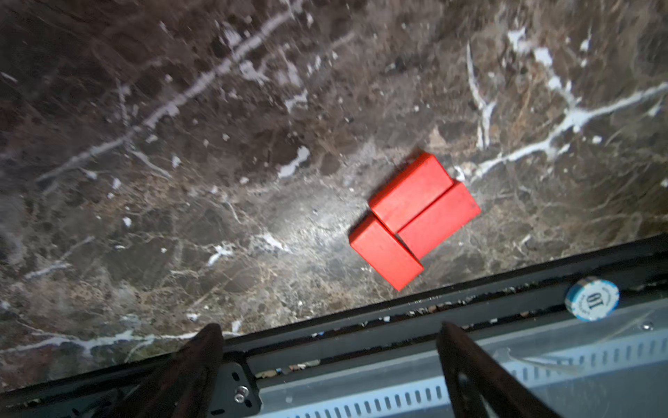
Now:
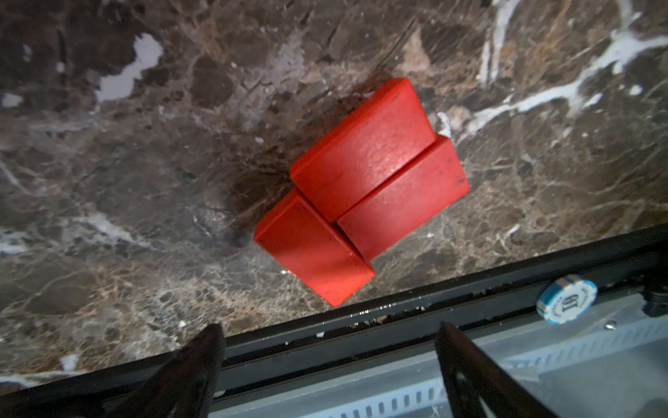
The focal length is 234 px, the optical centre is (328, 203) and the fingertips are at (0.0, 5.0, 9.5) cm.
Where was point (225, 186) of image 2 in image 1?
[332, 216]
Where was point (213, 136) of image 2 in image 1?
[328, 189]
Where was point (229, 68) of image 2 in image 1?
[338, 156]
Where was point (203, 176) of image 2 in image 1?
[321, 210]
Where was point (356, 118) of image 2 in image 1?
[404, 174]
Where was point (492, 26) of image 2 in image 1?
[480, 118]
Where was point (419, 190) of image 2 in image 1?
[446, 213]
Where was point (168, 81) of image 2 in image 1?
[310, 165]
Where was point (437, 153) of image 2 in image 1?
[454, 190]
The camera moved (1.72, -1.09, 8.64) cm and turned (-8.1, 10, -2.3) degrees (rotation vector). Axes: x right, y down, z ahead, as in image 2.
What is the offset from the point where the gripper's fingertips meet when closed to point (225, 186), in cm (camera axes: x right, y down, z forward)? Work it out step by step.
In image 1: (332, 216)
Lens distortion: small
With the camera's turn undone = (332, 216) rotated by (8.1, -10, 2.3) degrees = (291, 182)
Disparity in x = 291 - 225 = 66 px
Pixels from centre = 291 - 328 = -37 px
Depth = (focal length * move right - pixels from centre * move ahead) / disparity = (234 * 1.72 - (-37) * 8.64) / 66 = (402.48 - (-319.68)) / 66 = 722.16 / 66 = 10.9 cm
Right of the camera = (x - centre x) * depth / focal length = (225 - 328) * 10.9 / 234 = -4.8 cm
Down from the camera = (y - centre y) * depth / focal length = (186 - 203) * 10.9 / 234 = -0.8 cm
From the fingertips = (right, down, depth) - fingertips = (-4.8, -0.8, 10.9) - (0.0, 5.0, 9.5) = (-4.8, -5.8, 1.4) cm
Between the fingers? no
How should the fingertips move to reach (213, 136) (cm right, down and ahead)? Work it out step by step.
In image 1: (328, 189)
Lens distortion: small
With the camera's turn undone = (328, 189) rotated by (8.1, -10, 2.3) degrees = (288, 154)
Disparity in x = 288 - 213 = 75 px
Pixels from centre = 288 - 328 = -40 px
Depth = (focal length * move right - pixels from centre * move ahead) / disparity = (234 * 1.72 - (-40) * 8.64) / 75 = (402.48 - (-345.6)) / 75 = 748.08 / 75 = 10.0 cm
Right of the camera: about -4.9 cm
Down from the camera: about -2.6 cm
From the fingertips = (right, down, depth) - fingertips = (-4.9, -2.6, 10.0) - (0.0, 5.0, 9.5) = (-4.9, -7.6, 0.5) cm
Between the fingers? no
